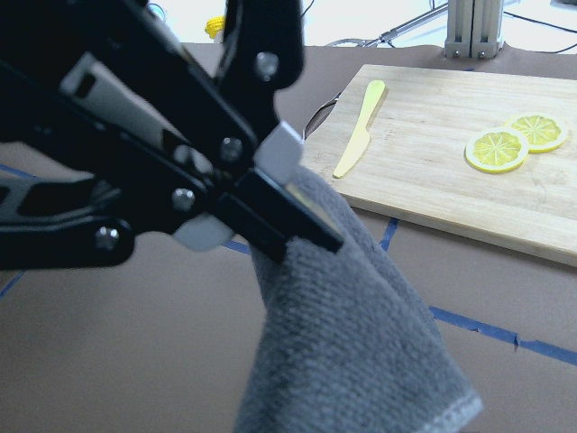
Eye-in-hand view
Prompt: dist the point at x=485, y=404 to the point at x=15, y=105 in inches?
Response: About 12.7 in.

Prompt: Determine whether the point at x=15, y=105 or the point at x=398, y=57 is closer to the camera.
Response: The point at x=15, y=105.

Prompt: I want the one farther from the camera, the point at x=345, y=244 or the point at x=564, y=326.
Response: The point at x=564, y=326.

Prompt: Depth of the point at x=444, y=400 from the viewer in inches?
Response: About 5.0 in.

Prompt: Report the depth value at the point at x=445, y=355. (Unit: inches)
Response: About 5.2 in.

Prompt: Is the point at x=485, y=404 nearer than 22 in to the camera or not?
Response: Yes.

